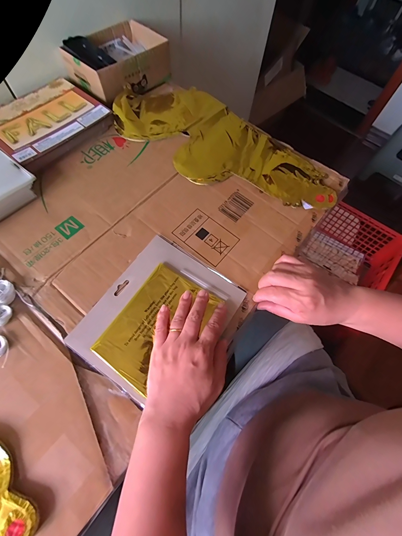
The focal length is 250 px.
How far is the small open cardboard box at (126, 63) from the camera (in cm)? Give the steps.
Opposite edges: (68, 74), (169, 44)
True size: about 22.3 cm
Apparent size = sqrt((169 - 68)^2 + (74 - 44)^2) = 105 px
Depth = focal length * true size / apparent size = 250 * 22.3 / 105 = 53.1 cm
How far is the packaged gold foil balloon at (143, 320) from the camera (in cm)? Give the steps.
Opposite edges: (209, 267), (110, 380)
True size: about 20.6 cm
Apparent size = sqrt((209 - 110)^2 + (380 - 267)^2) = 150 px
Depth = focal length * true size / apparent size = 250 * 20.6 / 150 = 34.3 cm
